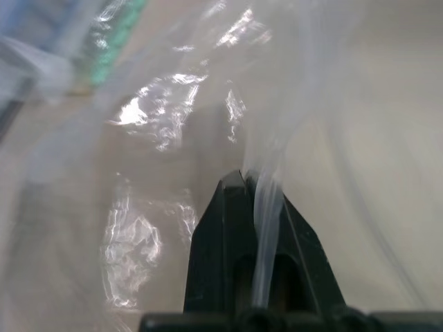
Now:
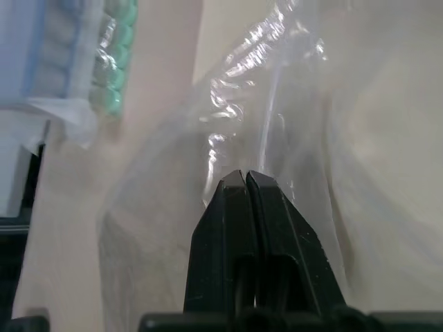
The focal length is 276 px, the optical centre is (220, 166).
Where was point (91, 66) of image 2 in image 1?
[83, 34]
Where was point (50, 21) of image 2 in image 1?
out of view
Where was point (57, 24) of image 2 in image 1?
out of view
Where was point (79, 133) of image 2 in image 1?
[50, 88]
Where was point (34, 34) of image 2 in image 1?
out of view
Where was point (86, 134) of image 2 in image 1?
[57, 91]
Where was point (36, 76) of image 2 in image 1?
[23, 21]
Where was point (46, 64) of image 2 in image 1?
[38, 14]
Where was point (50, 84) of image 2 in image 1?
[36, 33]
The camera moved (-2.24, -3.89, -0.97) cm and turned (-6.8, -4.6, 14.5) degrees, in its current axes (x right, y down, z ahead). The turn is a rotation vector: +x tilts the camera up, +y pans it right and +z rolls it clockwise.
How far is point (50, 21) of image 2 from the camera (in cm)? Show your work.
Same point in image 1: out of view, so can't triangulate
Depth ≈ 33.6 cm
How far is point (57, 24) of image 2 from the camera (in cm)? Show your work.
Same point in image 1: out of view, so can't triangulate
Depth ≈ 34.1 cm
